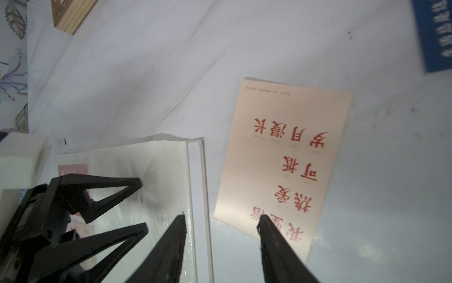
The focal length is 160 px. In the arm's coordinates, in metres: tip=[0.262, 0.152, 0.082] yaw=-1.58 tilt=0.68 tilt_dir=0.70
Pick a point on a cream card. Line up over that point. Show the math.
Cream card: at (286, 156)
Where the gripper would land: (255, 192)
Gap right in the image ≈ 0.030 m
Gap up in the image ≈ 0.035 m
Image right, in the arm's axes = (cos(yaw), sin(yaw)) = (cos(-1.58), sin(-1.58)) = (-0.009, -1.000)
Image up, in the arm's axes = (-sin(yaw), cos(yaw)) = (1.000, -0.009)
Move = gap right × image right + gap up × image up = 0.030 × (-0.009, -1.000) + 0.035 × (1.000, -0.009) = (0.035, -0.030) m
Goal = tip + move = (0.262, 0.152) + (0.035, -0.030) = (0.297, 0.122) m
Distance to move = √(0.035² + (-0.030)²) = 0.046 m
Already lined up (within 0.02 m)? 0.046 ≥ 0.02, so no
